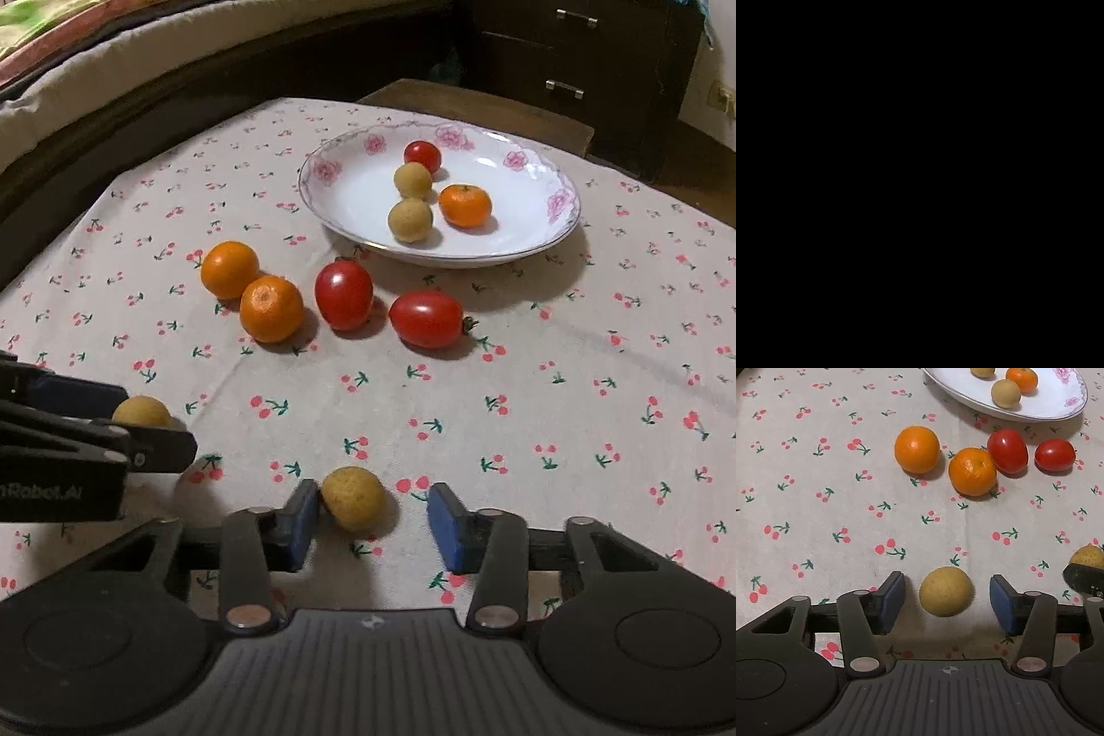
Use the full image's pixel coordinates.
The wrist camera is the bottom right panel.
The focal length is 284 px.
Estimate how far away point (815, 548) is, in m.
0.170
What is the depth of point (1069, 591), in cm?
18.8
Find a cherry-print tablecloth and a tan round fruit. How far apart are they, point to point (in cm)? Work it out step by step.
Cherry-print tablecloth: pixel (799, 472), depth ≈ 19.3 cm
Tan round fruit: pixel (947, 590), depth ≈ 15.0 cm
Gap across the image ≈ 13.5 cm
Depth gap = 19.3 − 15.0 = 4.3 cm
Straight-line distance = √(gap across the image² + depth gap²) = √(13.5² + 4.3²) = 14.2 cm
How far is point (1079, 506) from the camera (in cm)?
22.6
